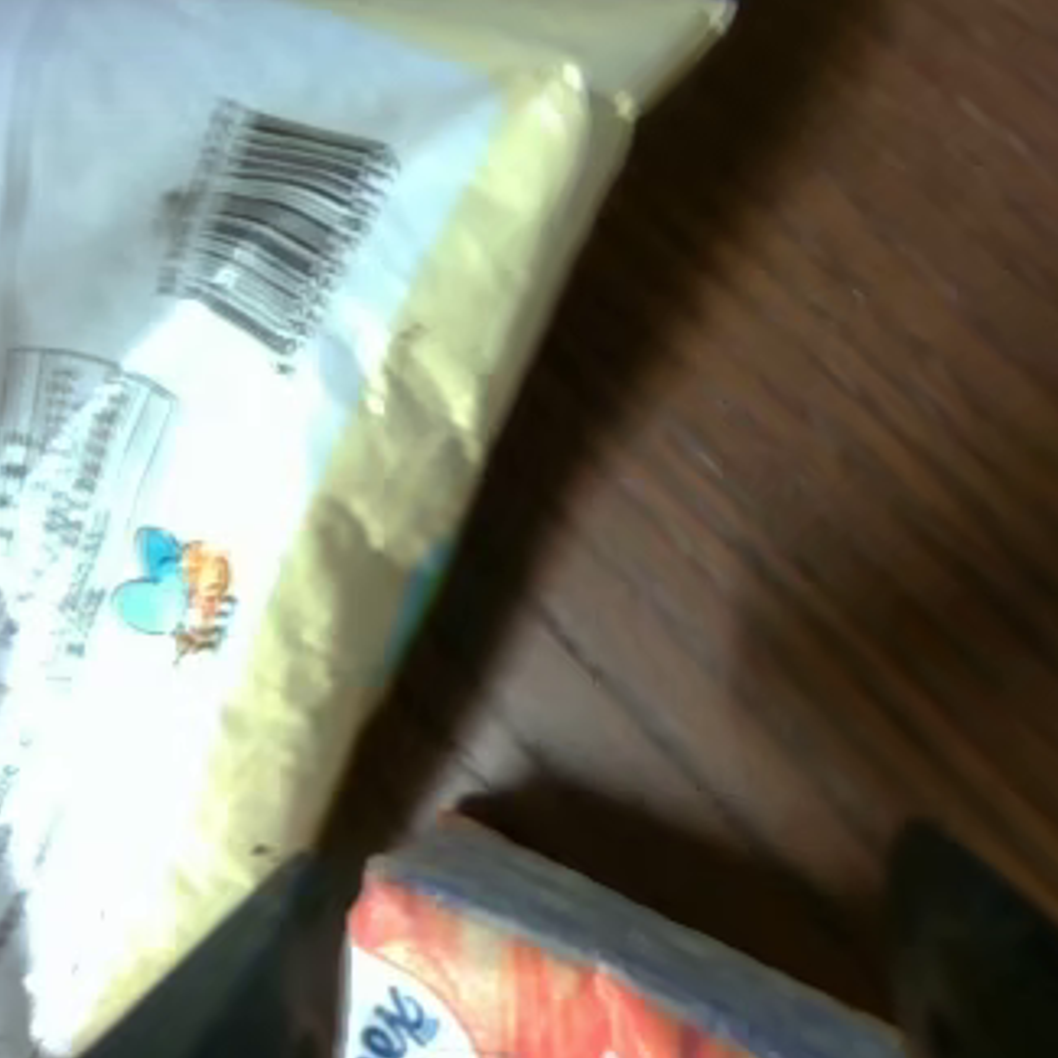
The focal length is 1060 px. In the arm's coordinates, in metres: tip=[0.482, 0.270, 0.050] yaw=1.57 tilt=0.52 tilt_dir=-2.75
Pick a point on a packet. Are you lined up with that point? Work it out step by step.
Packet: pixel (60, 249)
Where the gripper would land: (666, 807)
Offset right in the image ~ -0.049 m
Offset up in the image ~ 0.063 m
Image right, in the arm's axes = (cos(yaw), sin(yaw)) = (cos(1.57), sin(1.57)) = (0.001, 1.000)
Image up, in the arm's axes = (-sin(yaw), cos(yaw)) = (-1.000, 0.001)
Move = offset right * image right + offset up * image up = -0.049 * (0.001, 1.000) + 0.063 * (-1.000, 0.001) = (-0.063, -0.049) m
Goal = tip + move = (0.482, 0.270) + (-0.063, -0.049) = (0.419, 0.221) m
Distance to move = sqrt((-0.063)**2 + (-0.049)**2) = 0.080 m
Lined up (within 0.02 m)? 0.080 >= 0.02, so no
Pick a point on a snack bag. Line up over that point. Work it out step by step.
Snack bag: pixel (551, 1014)
Where the gripper would land: (666, 807)
Offset right in the image ~ -0.010 m
Offset up in the image ~ -0.021 m
Image right, in the arm's axes = (cos(yaw), sin(yaw)) = (cos(1.57), sin(1.57)) = (0.001, 1.000)
Image up, in the arm's axes = (-sin(yaw), cos(yaw)) = (-1.000, 0.001)
Move = offset right * image right + offset up * image up = -0.010 * (0.001, 1.000) + (-0.021) * (-1.000, 0.001) = (0.021, -0.010) m
Goal = tip + move = (0.482, 0.270) + (0.021, -0.010) = (0.503, 0.260) m
Distance to move = sqrt(0.021**2 + (-0.010)**2) = 0.023 m
Lined up before moving (within 0.02 m)? 0.023 >= 0.02, so no
